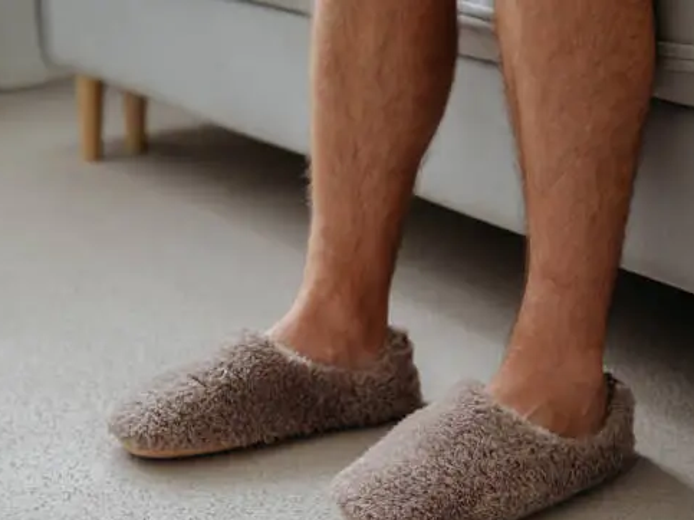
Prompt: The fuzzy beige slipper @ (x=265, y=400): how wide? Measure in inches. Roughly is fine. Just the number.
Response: 4

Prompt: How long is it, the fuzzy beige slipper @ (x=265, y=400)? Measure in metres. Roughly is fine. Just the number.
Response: 0.27

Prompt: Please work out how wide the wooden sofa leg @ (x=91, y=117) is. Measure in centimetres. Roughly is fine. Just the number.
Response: 3

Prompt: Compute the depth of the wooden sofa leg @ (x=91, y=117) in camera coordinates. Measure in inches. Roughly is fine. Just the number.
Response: 105

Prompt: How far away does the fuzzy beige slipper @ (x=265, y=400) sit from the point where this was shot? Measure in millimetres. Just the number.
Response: 1641

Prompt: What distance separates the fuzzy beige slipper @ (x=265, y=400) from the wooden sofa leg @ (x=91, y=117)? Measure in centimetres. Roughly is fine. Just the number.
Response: 113

